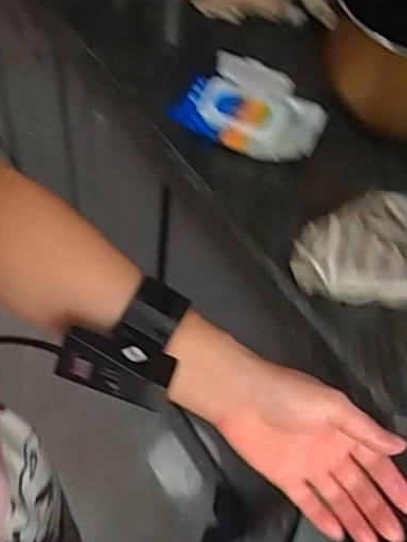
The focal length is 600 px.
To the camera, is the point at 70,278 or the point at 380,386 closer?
the point at 70,278

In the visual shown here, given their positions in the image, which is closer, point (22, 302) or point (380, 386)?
point (22, 302)

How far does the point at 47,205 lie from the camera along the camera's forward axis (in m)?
0.380

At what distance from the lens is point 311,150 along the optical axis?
0.712 metres

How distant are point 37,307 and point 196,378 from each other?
111 mm

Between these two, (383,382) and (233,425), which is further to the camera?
(383,382)

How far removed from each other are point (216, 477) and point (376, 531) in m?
0.890

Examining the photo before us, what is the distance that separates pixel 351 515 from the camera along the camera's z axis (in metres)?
0.408

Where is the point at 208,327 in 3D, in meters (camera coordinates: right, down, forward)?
(0.003, 0.037, 0.396)

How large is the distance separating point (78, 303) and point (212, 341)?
0.293 ft

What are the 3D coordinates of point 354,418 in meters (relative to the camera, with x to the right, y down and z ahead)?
(0.094, 0.091, 0.380)

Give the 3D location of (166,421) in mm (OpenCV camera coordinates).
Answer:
(-79, 312, 1259)

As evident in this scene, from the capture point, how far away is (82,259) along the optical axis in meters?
0.375

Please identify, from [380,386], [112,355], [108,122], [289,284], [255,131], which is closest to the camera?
[112,355]

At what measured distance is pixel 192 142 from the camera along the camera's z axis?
0.721m

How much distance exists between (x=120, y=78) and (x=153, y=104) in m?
0.083

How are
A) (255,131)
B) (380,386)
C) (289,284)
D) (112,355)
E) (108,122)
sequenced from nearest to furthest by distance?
1. (112,355)
2. (380,386)
3. (289,284)
4. (255,131)
5. (108,122)

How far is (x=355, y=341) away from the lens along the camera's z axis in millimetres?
588

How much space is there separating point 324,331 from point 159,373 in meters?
0.284

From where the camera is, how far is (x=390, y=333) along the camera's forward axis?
594mm

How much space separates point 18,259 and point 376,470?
0.903 ft

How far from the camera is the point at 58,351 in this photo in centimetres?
35.6

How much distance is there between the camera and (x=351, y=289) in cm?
60.7
